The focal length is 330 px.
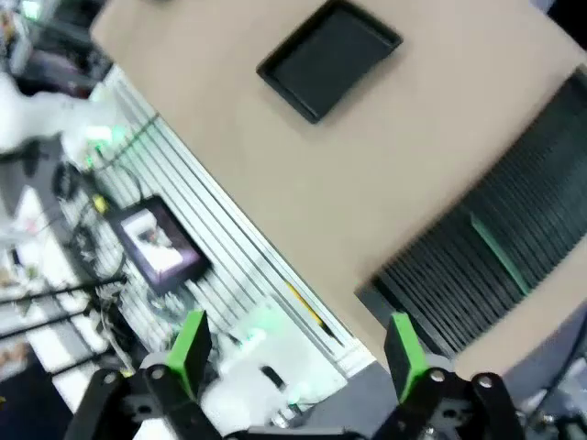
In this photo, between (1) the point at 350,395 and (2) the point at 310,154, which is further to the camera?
(1) the point at 350,395

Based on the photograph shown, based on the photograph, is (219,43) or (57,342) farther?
(57,342)

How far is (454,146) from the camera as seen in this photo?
0.413m

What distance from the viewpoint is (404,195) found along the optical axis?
0.445 metres

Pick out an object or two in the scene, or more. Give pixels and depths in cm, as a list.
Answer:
- rack (459, 285): 41.0 cm

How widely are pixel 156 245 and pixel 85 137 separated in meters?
0.380

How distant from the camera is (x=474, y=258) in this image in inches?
15.67

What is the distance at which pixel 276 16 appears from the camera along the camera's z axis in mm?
483

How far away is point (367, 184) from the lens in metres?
0.461

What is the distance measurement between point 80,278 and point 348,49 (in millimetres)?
937

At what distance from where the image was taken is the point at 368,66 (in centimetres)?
44.1

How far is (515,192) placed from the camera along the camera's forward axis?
0.370 metres

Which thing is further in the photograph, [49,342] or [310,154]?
[49,342]

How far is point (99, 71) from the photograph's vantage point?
162.1 cm

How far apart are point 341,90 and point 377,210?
0.187 metres

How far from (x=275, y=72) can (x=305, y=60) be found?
53mm

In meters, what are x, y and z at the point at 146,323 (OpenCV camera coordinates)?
(-0.396, 0.253, 0.803)

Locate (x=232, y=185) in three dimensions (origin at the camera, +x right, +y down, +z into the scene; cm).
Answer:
(-10.0, -7.3, 53.3)
